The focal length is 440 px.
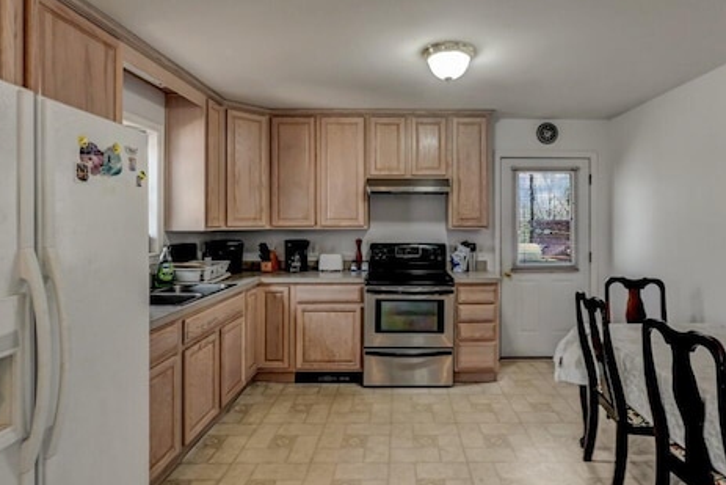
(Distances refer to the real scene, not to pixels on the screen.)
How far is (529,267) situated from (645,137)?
1556mm

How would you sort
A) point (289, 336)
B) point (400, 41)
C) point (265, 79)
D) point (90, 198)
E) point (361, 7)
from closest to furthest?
point (90, 198) < point (361, 7) < point (400, 41) < point (265, 79) < point (289, 336)

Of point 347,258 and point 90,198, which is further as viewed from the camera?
point 347,258

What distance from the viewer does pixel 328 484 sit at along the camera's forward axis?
7.85 feet

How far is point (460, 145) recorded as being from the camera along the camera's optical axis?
3.94m

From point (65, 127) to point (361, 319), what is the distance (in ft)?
8.84

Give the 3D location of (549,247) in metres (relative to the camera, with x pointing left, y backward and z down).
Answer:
(-1.88, -4.29, 0.04)

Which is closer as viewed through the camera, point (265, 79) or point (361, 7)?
point (361, 7)

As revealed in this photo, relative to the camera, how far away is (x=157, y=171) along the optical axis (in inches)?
136

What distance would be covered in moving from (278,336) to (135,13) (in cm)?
252

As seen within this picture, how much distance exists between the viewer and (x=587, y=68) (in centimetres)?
274

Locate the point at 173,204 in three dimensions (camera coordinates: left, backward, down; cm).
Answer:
(146, -358, -30)

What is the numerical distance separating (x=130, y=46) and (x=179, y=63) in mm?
462

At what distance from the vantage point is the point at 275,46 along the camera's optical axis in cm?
253

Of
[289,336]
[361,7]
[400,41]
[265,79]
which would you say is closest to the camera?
[361,7]

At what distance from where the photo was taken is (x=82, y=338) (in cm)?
149

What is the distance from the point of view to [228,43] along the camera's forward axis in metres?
2.53

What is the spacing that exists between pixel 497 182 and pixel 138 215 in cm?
333

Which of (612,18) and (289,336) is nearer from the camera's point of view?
(612,18)

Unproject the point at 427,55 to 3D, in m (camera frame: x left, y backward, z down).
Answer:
(-0.38, -2.52, -1.10)

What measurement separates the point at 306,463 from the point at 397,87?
8.36 feet

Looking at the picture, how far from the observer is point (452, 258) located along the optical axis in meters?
4.19

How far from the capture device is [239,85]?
11.0 feet
